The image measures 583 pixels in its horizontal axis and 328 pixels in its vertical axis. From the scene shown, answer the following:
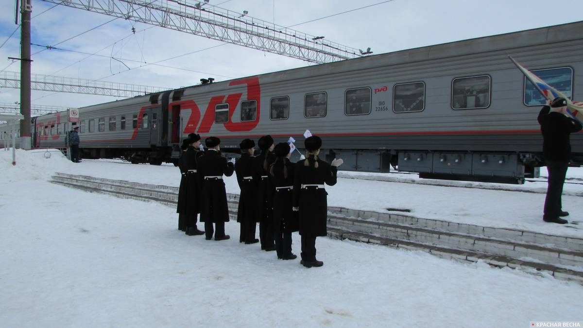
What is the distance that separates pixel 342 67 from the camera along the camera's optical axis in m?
12.8

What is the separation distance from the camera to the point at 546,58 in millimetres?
9211

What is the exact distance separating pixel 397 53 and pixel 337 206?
5964 millimetres

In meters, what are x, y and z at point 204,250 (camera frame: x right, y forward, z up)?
(-1.20, 5.80, -1.19)

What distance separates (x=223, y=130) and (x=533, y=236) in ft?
41.8

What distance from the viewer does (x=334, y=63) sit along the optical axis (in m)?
13.0

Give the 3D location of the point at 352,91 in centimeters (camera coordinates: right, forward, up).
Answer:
(182, 1258, 218)

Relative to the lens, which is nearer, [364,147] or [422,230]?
[422,230]

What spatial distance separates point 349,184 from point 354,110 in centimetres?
256

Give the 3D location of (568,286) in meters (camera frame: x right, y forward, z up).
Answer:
(2.69, 4.10, -1.19)

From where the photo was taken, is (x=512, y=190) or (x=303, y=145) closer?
(x=512, y=190)

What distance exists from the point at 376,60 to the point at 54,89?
4248 centimetres

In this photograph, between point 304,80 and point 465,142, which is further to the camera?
point 304,80

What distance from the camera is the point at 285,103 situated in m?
14.2

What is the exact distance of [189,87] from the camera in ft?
60.7

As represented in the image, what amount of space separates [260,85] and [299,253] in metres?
10.2

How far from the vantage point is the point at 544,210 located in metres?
5.98

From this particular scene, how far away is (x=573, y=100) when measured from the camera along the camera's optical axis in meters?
8.98

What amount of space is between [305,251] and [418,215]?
95.0 inches

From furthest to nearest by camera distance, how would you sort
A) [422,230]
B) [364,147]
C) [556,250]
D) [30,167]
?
[30,167] → [364,147] → [422,230] → [556,250]

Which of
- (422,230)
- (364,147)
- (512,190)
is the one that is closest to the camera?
(422,230)

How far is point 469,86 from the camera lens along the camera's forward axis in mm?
10328

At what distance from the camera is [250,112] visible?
50.3 feet
